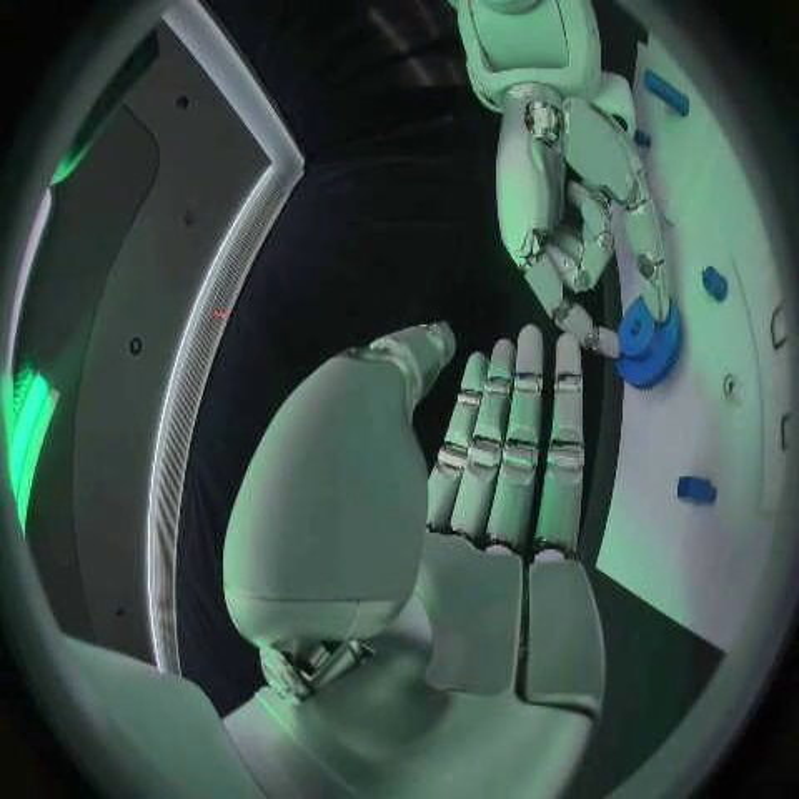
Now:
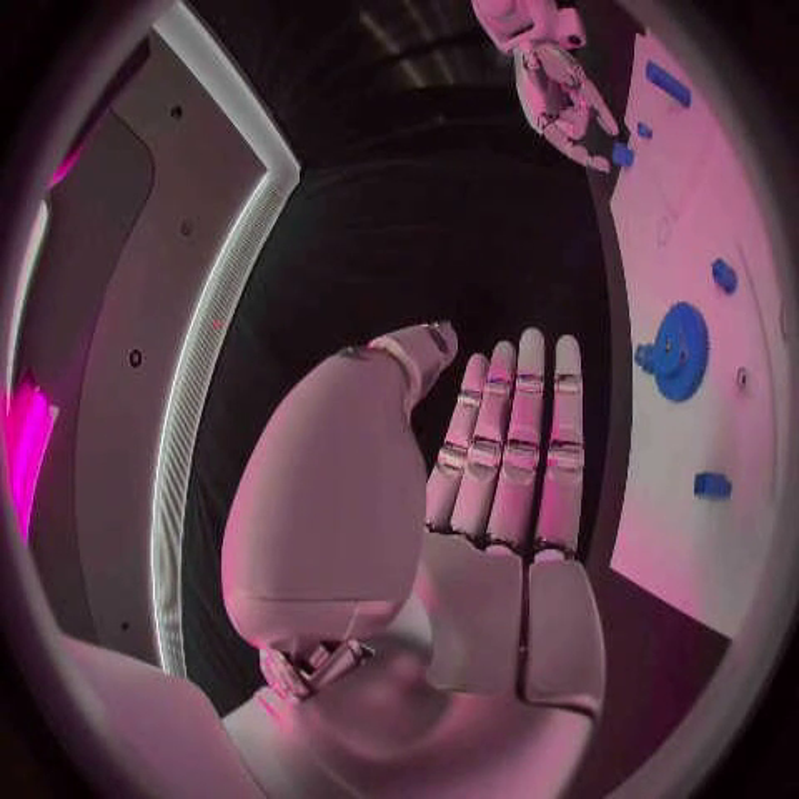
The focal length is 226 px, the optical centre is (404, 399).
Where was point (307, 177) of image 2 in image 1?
[310, 171]
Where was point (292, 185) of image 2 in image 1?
[295, 179]
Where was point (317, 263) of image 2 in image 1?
[318, 259]
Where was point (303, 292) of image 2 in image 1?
[304, 286]
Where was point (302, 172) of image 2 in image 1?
[305, 166]
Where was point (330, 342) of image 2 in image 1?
[331, 338]
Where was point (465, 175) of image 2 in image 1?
[468, 176]
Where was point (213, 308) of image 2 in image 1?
[214, 300]
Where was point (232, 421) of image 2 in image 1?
[230, 414]
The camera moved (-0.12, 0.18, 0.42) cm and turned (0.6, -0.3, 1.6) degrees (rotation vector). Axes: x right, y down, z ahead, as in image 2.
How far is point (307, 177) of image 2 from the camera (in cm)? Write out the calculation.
Same point in image 1: (310, 171)
Lens distortion: too large to triangulate
Depth ≈ 112.0 cm
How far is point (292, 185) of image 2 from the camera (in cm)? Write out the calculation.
Same point in image 1: (295, 179)
Lens distortion: too large to triangulate
Depth ≈ 113.2 cm
